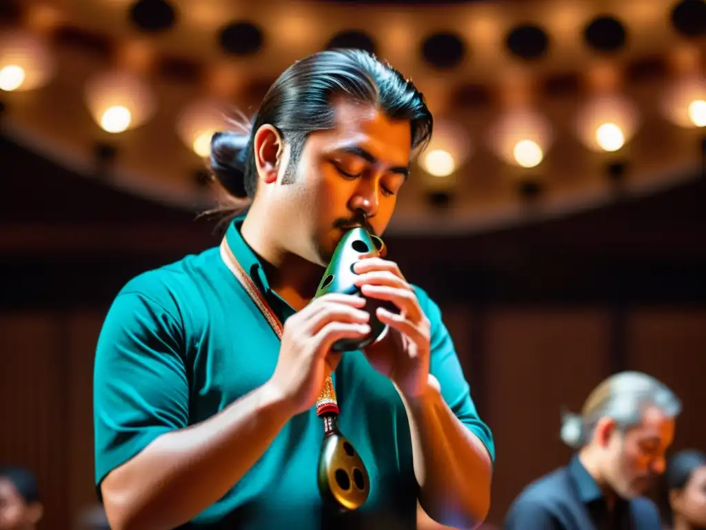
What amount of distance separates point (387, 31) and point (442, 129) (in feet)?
2.30

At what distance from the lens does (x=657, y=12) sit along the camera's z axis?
3.94m

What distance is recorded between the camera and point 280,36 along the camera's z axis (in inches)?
159

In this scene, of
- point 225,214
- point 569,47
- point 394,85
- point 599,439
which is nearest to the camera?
point 394,85

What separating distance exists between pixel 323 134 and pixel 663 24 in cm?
312

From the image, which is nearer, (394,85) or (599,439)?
(394,85)

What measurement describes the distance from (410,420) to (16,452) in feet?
13.2

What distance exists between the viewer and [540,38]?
416 cm

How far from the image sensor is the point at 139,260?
185 inches

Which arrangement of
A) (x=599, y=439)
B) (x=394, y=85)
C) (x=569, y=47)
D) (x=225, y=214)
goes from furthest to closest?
1. (x=569, y=47)
2. (x=599, y=439)
3. (x=225, y=214)
4. (x=394, y=85)

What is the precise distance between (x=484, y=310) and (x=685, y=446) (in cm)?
127

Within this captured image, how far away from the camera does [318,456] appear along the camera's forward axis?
125 centimetres

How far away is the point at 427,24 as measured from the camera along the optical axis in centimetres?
408

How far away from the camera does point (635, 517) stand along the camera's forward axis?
3.32m

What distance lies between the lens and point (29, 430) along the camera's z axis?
15.9ft

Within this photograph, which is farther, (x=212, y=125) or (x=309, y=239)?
(x=212, y=125)

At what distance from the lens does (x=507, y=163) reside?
4.66 metres

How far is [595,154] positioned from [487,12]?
1009mm

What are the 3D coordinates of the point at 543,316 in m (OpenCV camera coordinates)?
(1.00, 0.27, 5.10)

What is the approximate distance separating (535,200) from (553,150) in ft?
0.83

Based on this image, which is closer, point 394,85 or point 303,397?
point 303,397

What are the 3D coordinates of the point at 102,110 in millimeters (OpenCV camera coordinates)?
(-1083, -666, 4203)

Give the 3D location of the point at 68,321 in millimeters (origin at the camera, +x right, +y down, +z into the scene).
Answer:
(-1442, 288, 4930)
